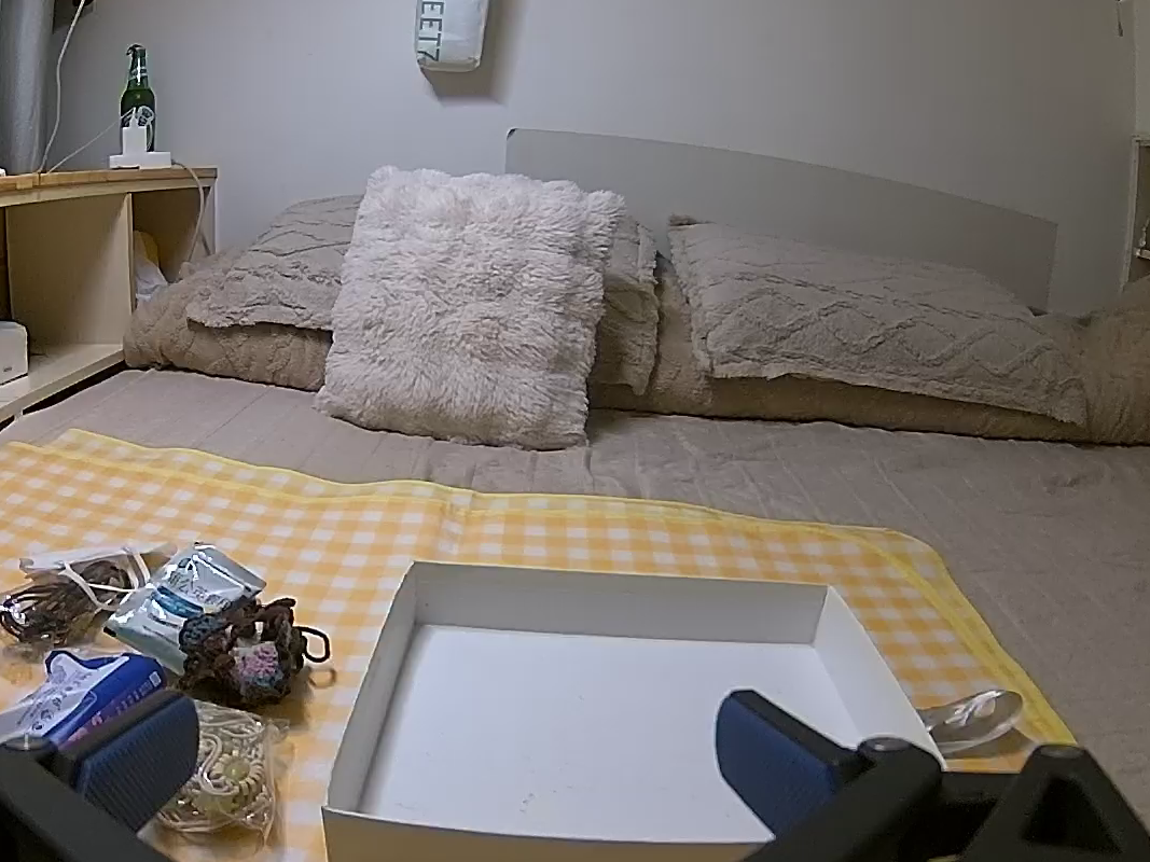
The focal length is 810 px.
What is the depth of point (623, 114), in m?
1.31
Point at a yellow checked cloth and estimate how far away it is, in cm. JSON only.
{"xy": [335, 550], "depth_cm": 69.8}
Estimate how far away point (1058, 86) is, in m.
1.15
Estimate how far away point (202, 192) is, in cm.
133.2
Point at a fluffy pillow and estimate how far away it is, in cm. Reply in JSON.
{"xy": [467, 311], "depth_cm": 97.3}
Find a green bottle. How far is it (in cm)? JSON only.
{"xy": [137, 97], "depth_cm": 130.1}
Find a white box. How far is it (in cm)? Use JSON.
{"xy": [527, 749], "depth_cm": 45.3}
